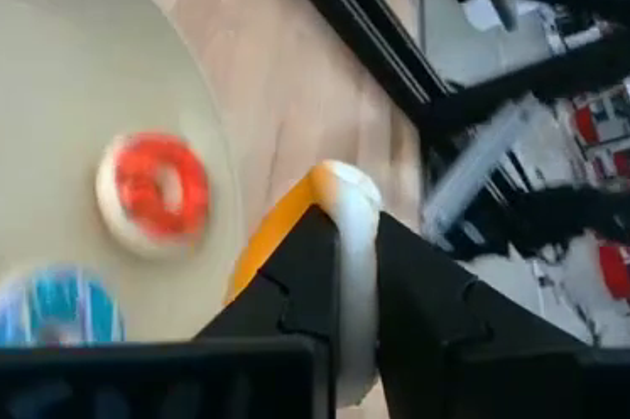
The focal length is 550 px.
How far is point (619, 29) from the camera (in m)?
0.408
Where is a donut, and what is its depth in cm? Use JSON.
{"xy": [151, 173], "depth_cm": 20.7}
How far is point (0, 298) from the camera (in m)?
0.150
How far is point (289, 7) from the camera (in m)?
0.387
